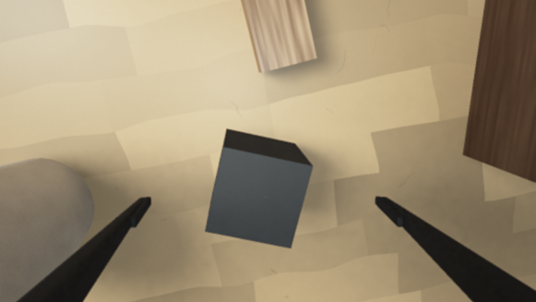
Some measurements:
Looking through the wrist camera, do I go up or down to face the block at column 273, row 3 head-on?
up

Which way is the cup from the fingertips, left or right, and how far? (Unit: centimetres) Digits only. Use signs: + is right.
-9.4

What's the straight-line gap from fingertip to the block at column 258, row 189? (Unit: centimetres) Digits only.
0.8

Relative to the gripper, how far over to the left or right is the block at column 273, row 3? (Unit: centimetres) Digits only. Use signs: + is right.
0.6

